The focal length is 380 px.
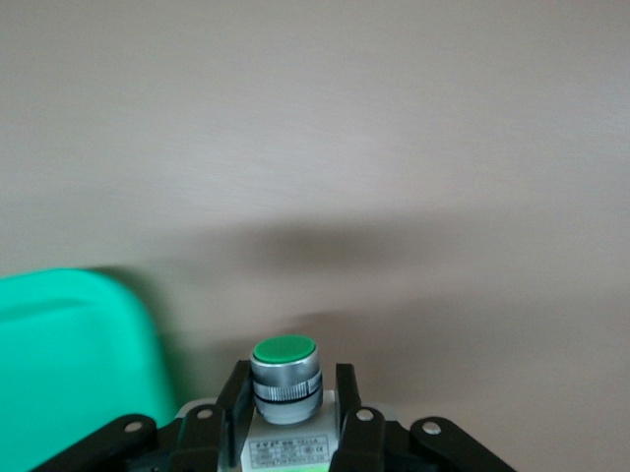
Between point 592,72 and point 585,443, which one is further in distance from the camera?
point 585,443

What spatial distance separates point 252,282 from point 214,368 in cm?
5.4

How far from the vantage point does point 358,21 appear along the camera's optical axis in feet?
0.659

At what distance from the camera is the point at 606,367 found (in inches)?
8.95

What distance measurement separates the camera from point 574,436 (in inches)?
9.10

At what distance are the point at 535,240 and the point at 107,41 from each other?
25.7cm

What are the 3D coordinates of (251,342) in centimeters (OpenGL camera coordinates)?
(-3.8, -5.8, -21.6)

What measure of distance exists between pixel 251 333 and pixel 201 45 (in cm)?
15.8

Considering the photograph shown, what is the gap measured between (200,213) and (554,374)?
8.95 inches

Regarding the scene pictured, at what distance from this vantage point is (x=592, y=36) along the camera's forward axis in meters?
0.206

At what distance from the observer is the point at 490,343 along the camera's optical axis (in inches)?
8.77

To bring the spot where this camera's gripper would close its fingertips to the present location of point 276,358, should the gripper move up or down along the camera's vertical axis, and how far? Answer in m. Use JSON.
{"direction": "up", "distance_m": 0.019}

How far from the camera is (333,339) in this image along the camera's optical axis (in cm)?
21.9

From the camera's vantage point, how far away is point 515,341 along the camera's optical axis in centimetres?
22.3

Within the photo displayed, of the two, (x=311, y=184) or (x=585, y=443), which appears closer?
(x=311, y=184)

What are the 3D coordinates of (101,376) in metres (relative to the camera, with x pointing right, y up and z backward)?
(-0.122, -0.077, -0.214)

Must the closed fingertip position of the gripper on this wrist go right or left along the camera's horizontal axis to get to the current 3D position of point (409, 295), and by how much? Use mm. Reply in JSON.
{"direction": "right", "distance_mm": 63}

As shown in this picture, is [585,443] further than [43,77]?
Yes

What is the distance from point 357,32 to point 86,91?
0.483 ft

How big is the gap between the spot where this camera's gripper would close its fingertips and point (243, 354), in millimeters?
62

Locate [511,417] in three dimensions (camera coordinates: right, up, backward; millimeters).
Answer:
(117, -107, -228)

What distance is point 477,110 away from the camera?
8.19 inches

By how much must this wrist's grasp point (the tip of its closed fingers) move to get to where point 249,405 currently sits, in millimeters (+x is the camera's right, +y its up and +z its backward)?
(-16, -2, 17)

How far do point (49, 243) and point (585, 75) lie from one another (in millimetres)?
308

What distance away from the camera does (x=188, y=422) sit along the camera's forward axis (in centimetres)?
11.2
